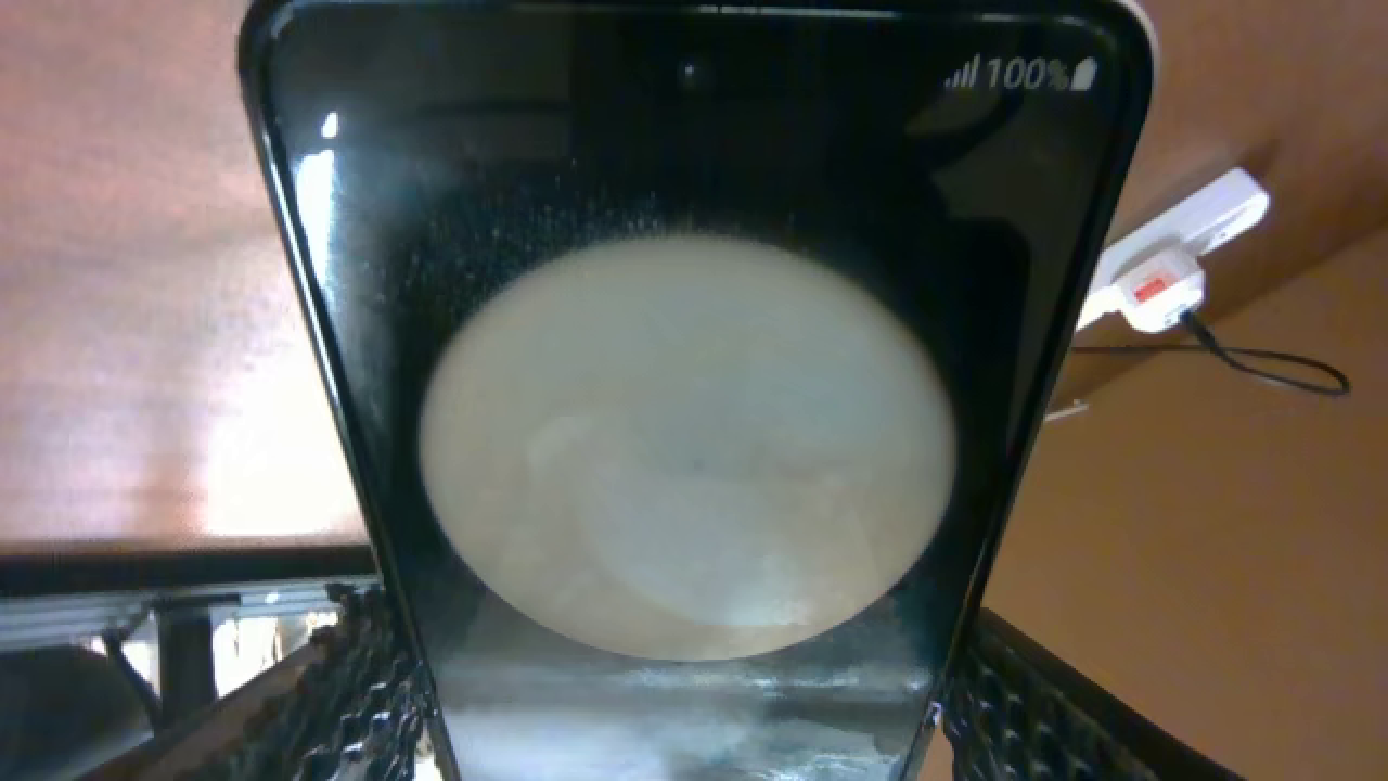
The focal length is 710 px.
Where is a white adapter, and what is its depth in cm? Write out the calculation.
Pixel: (1150, 278)
Edge pixels: (1148, 224), (1198, 303)
Span in pixels = √((1198 - 1148)² + (303 - 224)²) = 93 px
Actual span ≈ 6.2 cm
Depth = focal length × actual span / span in pixels = 710 × 6.2 / 93 = 47.3 cm
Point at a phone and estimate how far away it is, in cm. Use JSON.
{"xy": [610, 194], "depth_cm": 6.1}
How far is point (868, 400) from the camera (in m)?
0.07
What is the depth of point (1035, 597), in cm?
83.3
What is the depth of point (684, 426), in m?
0.07
